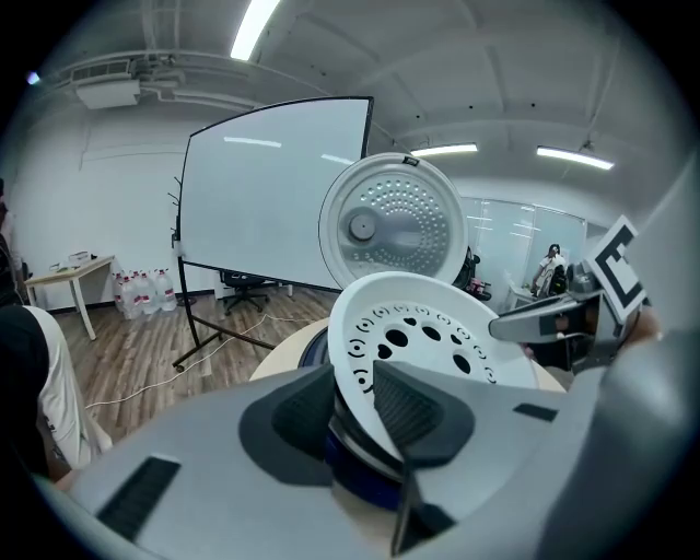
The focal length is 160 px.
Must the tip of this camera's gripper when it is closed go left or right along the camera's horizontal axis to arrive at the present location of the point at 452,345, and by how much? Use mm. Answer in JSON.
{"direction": "right", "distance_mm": 101}

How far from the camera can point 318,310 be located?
2.261 metres

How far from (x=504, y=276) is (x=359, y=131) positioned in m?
3.735

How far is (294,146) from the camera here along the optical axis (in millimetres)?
572

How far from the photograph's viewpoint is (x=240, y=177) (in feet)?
2.081

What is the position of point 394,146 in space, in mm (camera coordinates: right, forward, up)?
(785, 2426, 2475)

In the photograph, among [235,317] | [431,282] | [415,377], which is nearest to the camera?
[415,377]

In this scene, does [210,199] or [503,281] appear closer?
[210,199]

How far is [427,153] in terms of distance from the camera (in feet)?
7.798

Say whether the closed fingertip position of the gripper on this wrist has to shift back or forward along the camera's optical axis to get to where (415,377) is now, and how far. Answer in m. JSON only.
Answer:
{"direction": "back", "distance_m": 0.035}

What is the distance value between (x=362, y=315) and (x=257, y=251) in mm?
759

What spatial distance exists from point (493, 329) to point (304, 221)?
27.44 inches

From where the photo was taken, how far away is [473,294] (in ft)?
8.921

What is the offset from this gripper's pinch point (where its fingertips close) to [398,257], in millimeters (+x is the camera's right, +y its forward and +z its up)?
(73, 162, 96)

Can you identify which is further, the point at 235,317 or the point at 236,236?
the point at 235,317

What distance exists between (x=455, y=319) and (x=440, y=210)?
0.650ft

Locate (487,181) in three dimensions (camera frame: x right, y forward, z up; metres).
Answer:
(2.894, 2.567, 2.160)

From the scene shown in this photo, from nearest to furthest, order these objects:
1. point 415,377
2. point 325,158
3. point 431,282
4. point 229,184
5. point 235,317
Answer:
1. point 415,377
2. point 431,282
3. point 325,158
4. point 229,184
5. point 235,317

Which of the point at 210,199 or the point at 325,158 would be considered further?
the point at 210,199

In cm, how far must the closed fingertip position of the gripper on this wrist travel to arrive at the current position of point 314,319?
197.8

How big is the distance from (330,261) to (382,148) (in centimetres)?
441.6

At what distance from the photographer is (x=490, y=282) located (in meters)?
2.823

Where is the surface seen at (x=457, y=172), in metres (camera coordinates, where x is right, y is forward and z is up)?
(2.449, 2.968, 2.534)

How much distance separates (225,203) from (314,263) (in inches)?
22.73

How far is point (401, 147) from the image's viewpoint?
247.9cm

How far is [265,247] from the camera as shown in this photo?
71.4 cm

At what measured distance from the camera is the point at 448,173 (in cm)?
311.4
